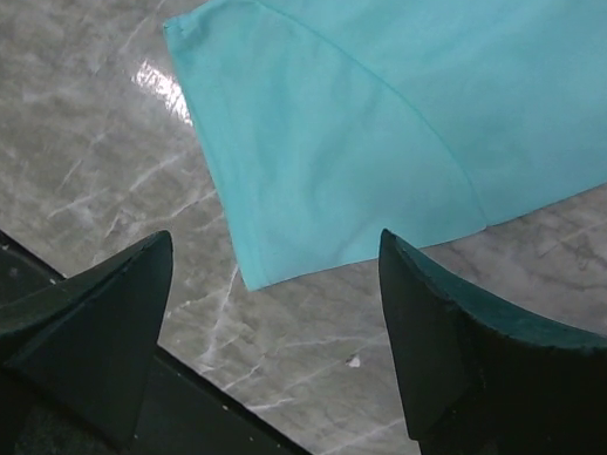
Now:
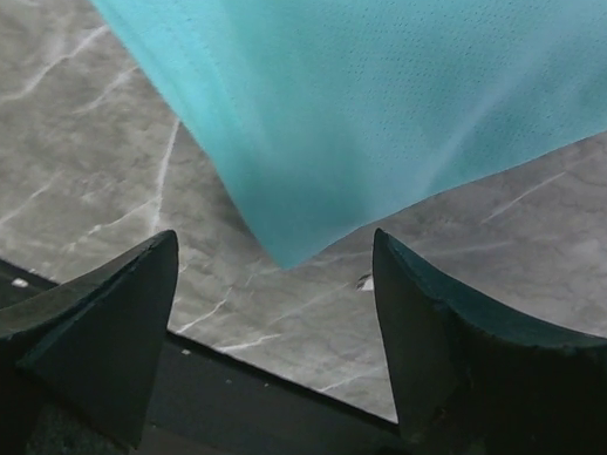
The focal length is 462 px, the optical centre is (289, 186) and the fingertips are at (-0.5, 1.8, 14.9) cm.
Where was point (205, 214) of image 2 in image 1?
[256, 299]
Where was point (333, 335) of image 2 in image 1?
[329, 404]
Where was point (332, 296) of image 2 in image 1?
[330, 369]
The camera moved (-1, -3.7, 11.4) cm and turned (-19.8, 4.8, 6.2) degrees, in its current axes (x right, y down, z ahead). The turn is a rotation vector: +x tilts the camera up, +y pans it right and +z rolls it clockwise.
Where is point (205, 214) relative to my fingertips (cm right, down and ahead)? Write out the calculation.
In image 1: (256, 299)
Lens distortion: small
Corrected for the turn = (256, 299) rotated by (19.8, -4.8, -6.2) degrees = (221, 142)
Parallax in y = 142 - 214 = -72 px
Pixels from centre = 142 - 186 = -44 px
Depth = (focal length * move down - pixels from centre * move ahead) / parallax = (462 * (-3.7) - (-44) * 11.4) / (-72) = (-1709.4 - (-501.6)) / (-72) = -1207.8 / (-72) = 16.8 cm
Right of the camera = (x - centre x) * depth / focal length = (205 - 289) * 16.8 / 462 = -3.1 cm
Down from the camera = (y - centre y) * depth / focal length = (214 - 186) * 16.8 / 462 = 1.0 cm
From the fingertips = (right, down, depth) - fingertips = (-3.1, 1.0, 16.8) - (-0.5, 1.8, 14.9) = (-2.6, -0.8, 1.9) cm
If I closed now, would that point be between the fingertips? no
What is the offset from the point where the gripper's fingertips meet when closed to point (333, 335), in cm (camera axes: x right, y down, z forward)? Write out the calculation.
In image 1: (329, 404)
Lens distortion: small
Corrected for the turn = (329, 404) rotated by (19.8, -4.8, -6.2) degrees = (301, 227)
Parallax in y = 227 - 335 = -108 px
Pixels from centre = 227 - 186 = 41 px
Depth = (focal length * move down - pixels from centre * move ahead) / parallax = (462 * (-3.7) - 41 * 11.4) / (-108) = (-1709.4 - 467.4) / (-108) = -2176.8 / (-108) = 20.2 cm
Right of the camera = (x - centre x) * depth / focal length = (333 - 289) * 20.2 / 462 = 1.9 cm
Down from the camera = (y - centre y) * depth / focal length = (335 - 186) * 20.2 / 462 = 6.5 cm
From the fingertips = (right, down, depth) - fingertips = (1.9, 6.5, 20.2) - (-0.5, 1.8, 14.9) = (2.4, 4.7, 5.3) cm
If I closed now, would that point be between the fingertips? no
